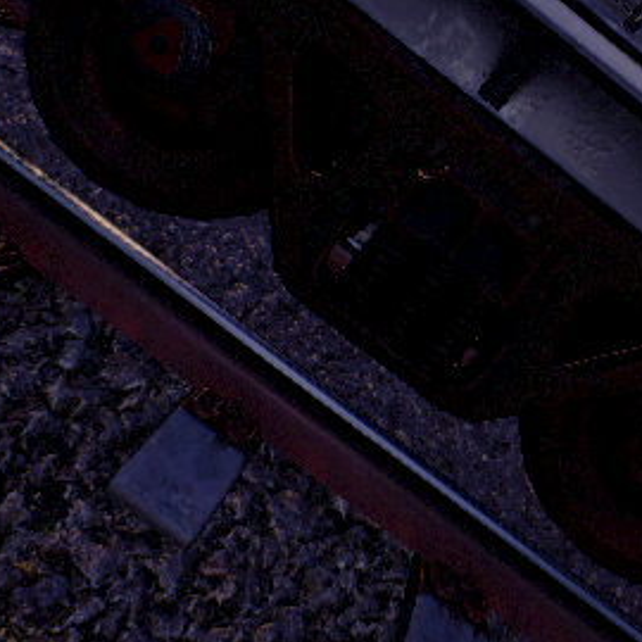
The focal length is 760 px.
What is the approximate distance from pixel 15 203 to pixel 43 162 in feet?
2.58

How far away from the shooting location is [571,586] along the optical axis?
2.21 m

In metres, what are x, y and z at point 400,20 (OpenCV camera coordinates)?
(0.21, -0.82, 1.97)

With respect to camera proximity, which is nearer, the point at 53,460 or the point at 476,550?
the point at 53,460

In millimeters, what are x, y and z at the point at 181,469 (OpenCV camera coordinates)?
(-299, 322, 1946)

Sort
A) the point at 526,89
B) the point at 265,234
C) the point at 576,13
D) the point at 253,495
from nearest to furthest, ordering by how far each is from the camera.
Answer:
the point at 576,13
the point at 526,89
the point at 253,495
the point at 265,234

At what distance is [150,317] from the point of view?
7.31 ft

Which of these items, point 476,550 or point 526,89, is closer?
point 526,89

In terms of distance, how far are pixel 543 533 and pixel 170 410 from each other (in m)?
1.66

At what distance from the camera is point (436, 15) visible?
1946 mm

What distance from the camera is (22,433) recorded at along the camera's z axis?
1843 millimetres

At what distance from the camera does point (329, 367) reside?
308cm

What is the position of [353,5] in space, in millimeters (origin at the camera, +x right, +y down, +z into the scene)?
(86, -857, 1972)

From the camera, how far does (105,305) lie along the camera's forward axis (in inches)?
87.0

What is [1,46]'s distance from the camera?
3843mm

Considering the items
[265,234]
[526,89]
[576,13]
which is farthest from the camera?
[265,234]

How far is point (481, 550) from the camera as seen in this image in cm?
225

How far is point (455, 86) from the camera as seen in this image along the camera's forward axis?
6.48ft

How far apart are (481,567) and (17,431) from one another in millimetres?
1251

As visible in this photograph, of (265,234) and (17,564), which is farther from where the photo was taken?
(265,234)

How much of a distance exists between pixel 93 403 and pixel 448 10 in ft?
4.39

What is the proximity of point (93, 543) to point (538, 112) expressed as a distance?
145cm

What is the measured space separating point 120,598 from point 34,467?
1.08ft
